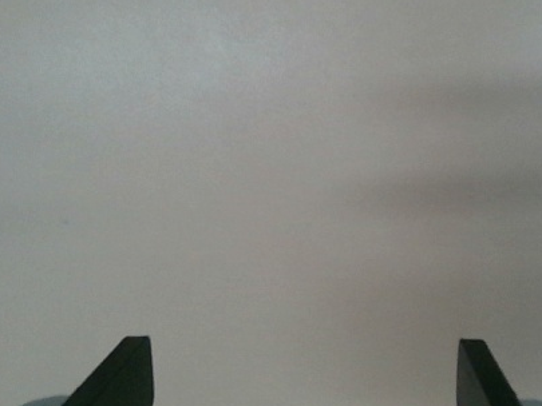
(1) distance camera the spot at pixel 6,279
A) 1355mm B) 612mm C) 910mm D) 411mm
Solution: B
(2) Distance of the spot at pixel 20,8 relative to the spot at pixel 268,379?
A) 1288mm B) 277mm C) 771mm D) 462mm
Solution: D
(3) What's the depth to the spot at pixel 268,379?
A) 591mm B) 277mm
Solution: A
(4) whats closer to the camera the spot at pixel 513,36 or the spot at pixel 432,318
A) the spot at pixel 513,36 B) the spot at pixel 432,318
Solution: A
